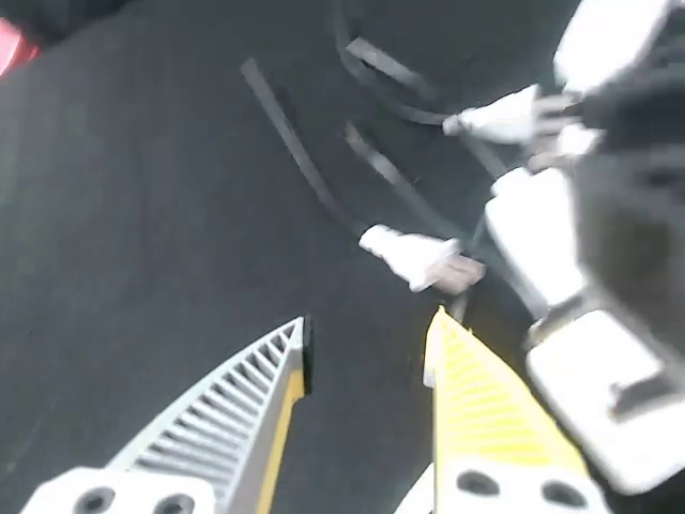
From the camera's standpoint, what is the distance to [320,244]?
24.8 cm

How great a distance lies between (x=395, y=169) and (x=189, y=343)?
139mm

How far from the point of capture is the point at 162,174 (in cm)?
31.0

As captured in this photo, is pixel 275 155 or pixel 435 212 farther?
pixel 275 155

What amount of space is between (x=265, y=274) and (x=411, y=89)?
0.131 metres

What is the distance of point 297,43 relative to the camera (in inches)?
12.72

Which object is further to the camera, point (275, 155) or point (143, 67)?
point (143, 67)

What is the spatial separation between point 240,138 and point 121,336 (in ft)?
0.443

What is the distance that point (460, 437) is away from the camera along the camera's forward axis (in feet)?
0.255

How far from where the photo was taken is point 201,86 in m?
0.338

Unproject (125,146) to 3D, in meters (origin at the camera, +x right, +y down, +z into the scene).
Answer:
(-0.150, -0.077, 0.337)

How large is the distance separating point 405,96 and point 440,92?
0.020m

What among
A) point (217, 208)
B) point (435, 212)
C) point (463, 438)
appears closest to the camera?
point (463, 438)

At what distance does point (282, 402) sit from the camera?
0.095m

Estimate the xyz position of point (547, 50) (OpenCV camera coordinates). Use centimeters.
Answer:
(10.6, -10.6, 25.0)

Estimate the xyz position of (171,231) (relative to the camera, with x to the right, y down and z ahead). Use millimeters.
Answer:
(-100, -15, 285)

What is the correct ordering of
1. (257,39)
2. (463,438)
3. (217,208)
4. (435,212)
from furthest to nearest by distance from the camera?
1. (257,39)
2. (217,208)
3. (435,212)
4. (463,438)

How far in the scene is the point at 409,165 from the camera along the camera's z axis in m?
0.253

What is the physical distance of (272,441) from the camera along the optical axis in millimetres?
88

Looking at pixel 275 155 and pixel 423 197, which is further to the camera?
pixel 275 155

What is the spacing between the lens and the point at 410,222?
23.8cm

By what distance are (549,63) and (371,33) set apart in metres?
0.109

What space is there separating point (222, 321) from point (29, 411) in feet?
0.397
